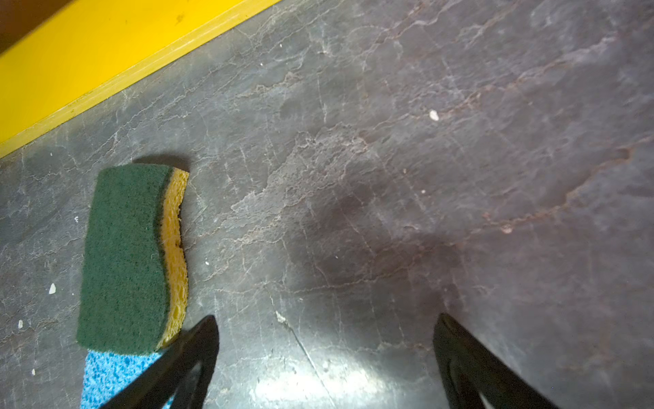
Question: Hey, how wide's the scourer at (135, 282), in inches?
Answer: 2.7

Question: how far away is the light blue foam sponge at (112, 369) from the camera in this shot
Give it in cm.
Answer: 14.7

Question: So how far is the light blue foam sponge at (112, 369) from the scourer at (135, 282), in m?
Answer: 0.058

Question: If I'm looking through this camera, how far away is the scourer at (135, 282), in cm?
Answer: 14.2

